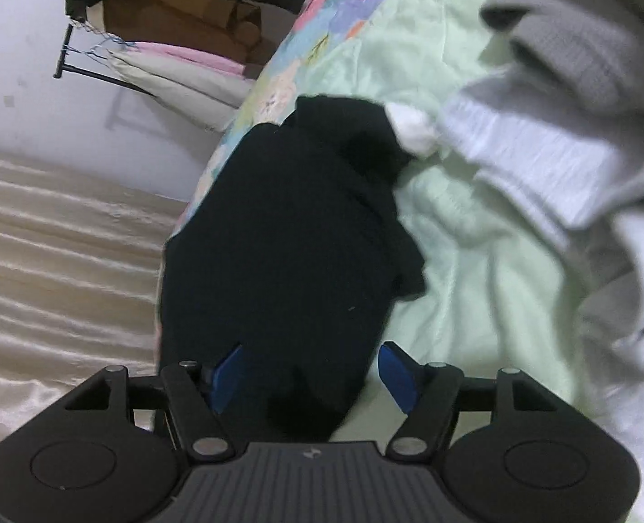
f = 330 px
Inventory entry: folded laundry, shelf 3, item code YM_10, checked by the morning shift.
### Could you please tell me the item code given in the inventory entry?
YM_10

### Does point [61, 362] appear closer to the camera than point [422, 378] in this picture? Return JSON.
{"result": false}

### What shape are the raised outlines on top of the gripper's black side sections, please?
Round

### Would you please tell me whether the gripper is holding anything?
The gripper's fingers are open, and it doesn't appear to be holding anything.

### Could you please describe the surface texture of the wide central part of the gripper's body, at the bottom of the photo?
Ridged with parallel grooves

